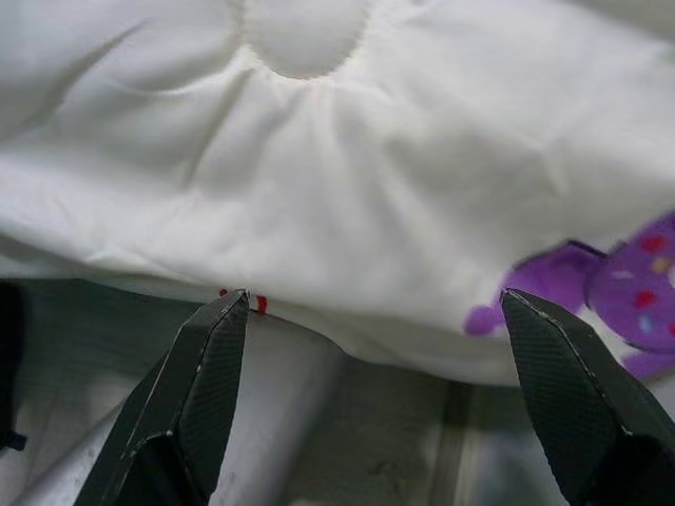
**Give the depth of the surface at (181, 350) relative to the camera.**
8.1 cm

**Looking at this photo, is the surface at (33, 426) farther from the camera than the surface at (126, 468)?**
Yes

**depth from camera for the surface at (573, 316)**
9.1 cm

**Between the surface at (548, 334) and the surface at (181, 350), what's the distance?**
7.3 cm

